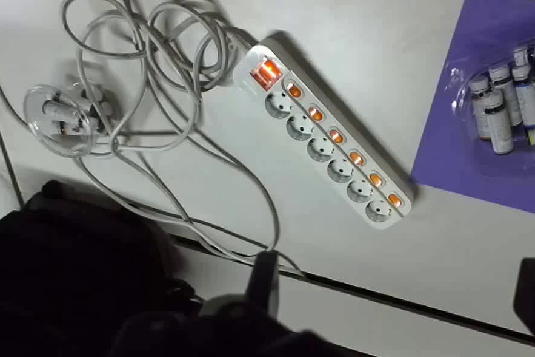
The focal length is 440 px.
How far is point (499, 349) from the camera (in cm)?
79.8
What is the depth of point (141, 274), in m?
0.820
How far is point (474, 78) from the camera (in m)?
0.539
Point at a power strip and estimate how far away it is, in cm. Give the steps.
Location: (269, 76)
Opposite edges: (246, 54), (398, 219)
Size in pixels = sqrt((398 - 246)**2 + (219 - 54)**2) = 224 px
True size ~ 31.2 cm
Depth = focal length * true size / size in pixels = 440 * 31.2 / 224 = 61.3 cm
